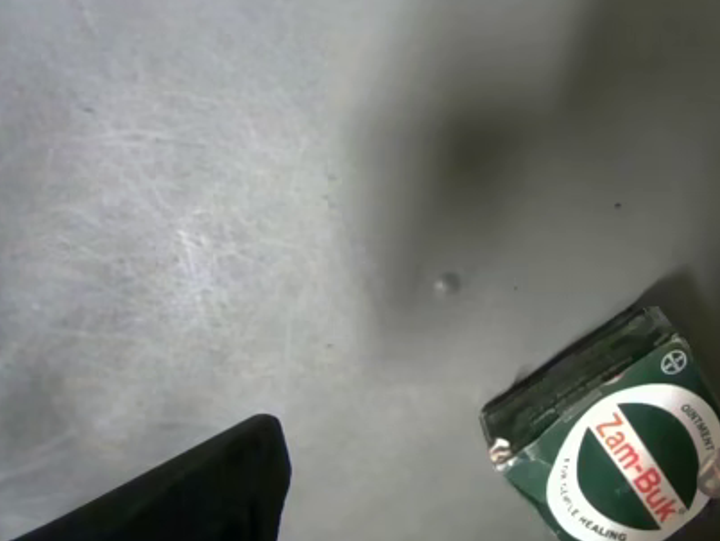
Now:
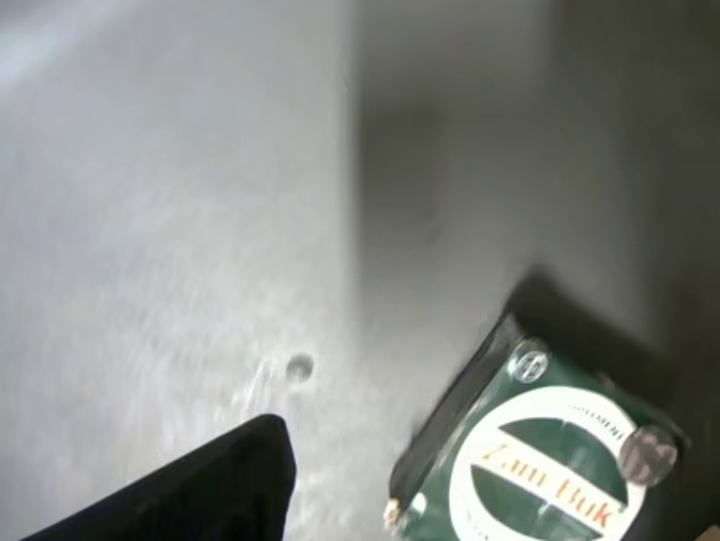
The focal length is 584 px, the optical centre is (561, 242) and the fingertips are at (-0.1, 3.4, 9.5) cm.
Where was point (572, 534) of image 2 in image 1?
[635, 519]
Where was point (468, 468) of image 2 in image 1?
[582, 432]
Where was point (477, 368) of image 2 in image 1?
[610, 341]
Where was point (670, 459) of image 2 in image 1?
out of view
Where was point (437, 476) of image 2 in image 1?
[556, 431]
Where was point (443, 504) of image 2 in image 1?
[550, 457]
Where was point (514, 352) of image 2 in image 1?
[666, 344]
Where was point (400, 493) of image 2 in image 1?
[506, 433]
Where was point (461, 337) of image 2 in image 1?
[596, 308]
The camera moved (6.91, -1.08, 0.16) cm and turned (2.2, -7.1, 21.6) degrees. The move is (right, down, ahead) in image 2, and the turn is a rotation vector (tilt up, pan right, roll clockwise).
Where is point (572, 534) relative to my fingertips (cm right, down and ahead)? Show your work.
In image 1: (635, 519)
Lens distortion: small
With the camera's turn undone = (635, 519) rotated by (-2.2, 7.1, -21.6) degrees = (818, 493)
Parallax in x = 818 - 572 = 246 px
Pixels from centre = 818 - 561 = 257 px
Depth = (focal length × move right - pixels from centre × move ahead) / parallax = (584 × 6.91 - 257 × 0.16) / 246 = (4035.44 - 41.12) / 246 = 3994.32 / 246 = 16.2 cm
Right of the camera = (x - centre x) × depth / focal length = (572 - 561) × 16.2 / 584 = 0.3 cm
Down from the camera = (y - centre y) × depth / focal length = (534 - 242) × 16.2 / 584 = 8.1 cm
From the fingertips = (right, down, depth) - fingertips = (0.3, 8.1, 16.2) - (-0.1, 3.4, 9.5) = (0.4, 4.7, 6.7) cm
Between the fingers? no
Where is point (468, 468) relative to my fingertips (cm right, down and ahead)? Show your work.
In image 1: (582, 432)
Lens distortion: small
With the camera's turn undone = (582, 432) rotated by (-2.2, 7.1, -21.6) degrees = (730, 425)
Parallax in x = 730 - 468 = 262 px
Pixels from centre = 730 - 561 = 169 px
Depth = (focal length × move right - pixels from centre × move ahead) / parallax = (584 × 6.91 - 169 × 0.16) / 262 = (4035.44 - 27.04) / 262 = 4008.4 / 262 = 15.3 cm
Right of the camera = (x - centre x) × depth / focal length = (468 - 561) × 15.3 / 584 = -2.4 cm
Down from the camera = (y - centre y) × depth / focal length = (468 - 242) × 15.3 / 584 = 5.9 cm
From the fingertips = (right, down, depth) - fingertips = (-2.4, 5.9, 15.3) - (-0.1, 3.4, 9.5) = (-2.3, 2.5, 5.8) cm
Between the fingers? no
